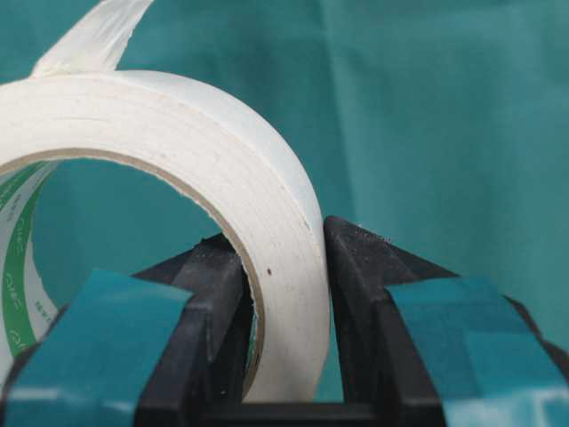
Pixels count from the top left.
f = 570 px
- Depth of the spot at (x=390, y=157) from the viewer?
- around 35.6 cm
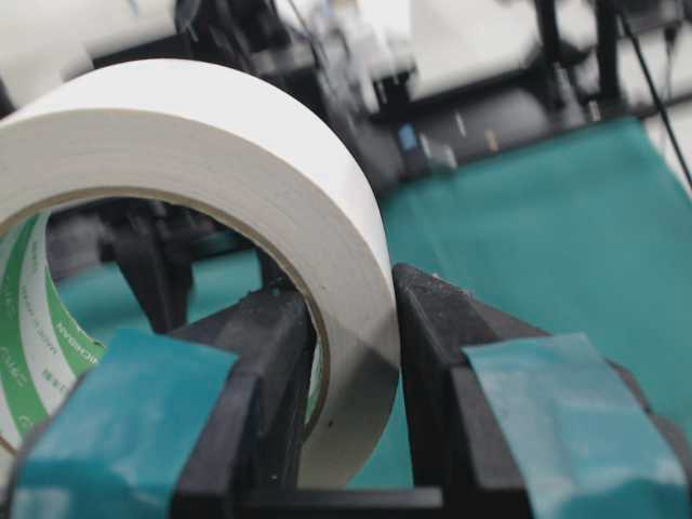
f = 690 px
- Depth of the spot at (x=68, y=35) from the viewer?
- around 153.5 cm
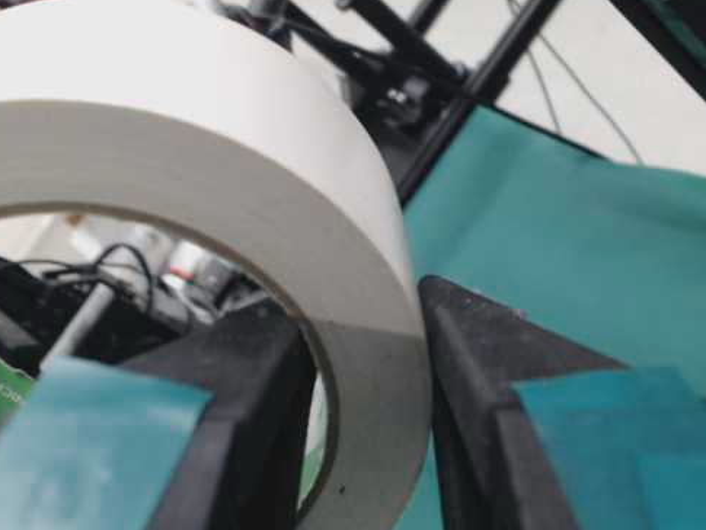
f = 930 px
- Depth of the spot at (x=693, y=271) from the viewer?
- around 50.9 cm
